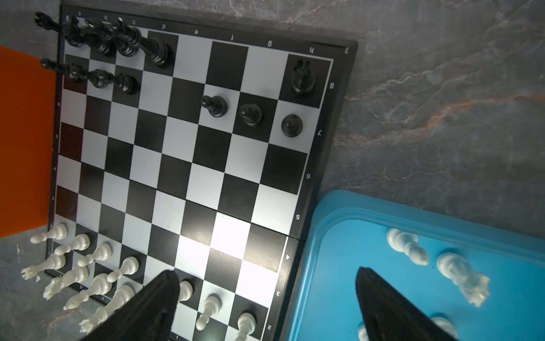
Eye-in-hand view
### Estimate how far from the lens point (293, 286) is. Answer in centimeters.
~16.0 cm

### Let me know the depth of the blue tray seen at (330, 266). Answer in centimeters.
~16.2 cm

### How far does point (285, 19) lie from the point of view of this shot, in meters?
~0.155 m

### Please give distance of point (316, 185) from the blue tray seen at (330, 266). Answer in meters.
~0.069 m

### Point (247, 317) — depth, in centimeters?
~16.4 cm

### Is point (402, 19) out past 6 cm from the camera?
Yes

